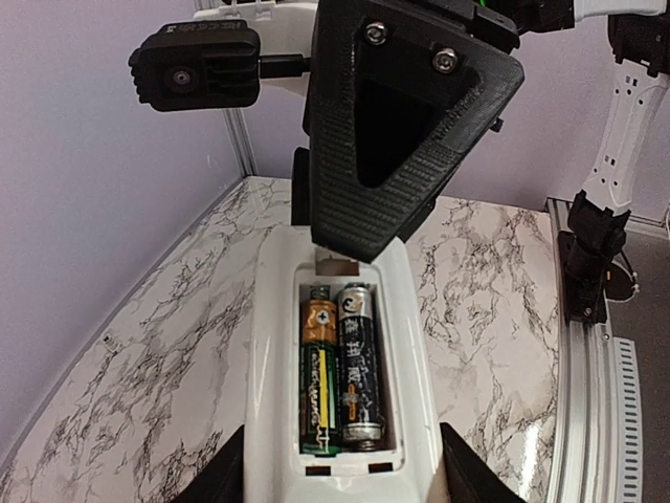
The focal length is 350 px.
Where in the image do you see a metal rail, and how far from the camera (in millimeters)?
[586, 398], 343 millimeters

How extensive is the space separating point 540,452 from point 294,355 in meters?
0.379

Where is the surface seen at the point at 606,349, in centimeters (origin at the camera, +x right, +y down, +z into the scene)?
(36.7, 12.5, 38.4)

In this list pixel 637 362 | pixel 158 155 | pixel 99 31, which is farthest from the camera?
pixel 158 155

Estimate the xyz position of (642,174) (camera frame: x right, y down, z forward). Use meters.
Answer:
(0.590, -0.166, 0.507)

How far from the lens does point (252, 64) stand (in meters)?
0.122

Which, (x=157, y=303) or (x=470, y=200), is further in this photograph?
(x=470, y=200)

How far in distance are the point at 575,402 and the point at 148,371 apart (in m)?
0.587

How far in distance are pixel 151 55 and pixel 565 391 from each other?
1.629ft

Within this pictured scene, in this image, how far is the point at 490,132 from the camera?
2.014 ft

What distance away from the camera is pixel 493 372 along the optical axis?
399 millimetres

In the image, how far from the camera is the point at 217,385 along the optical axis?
435mm

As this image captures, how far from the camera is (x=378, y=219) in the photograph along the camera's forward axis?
0.076 meters

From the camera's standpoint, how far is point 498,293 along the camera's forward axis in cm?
49.1

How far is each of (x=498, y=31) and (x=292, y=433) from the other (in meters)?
0.134

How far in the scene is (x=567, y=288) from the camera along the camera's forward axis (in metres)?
0.462

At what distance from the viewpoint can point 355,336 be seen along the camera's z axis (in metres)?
0.089

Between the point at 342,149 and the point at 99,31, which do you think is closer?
the point at 342,149
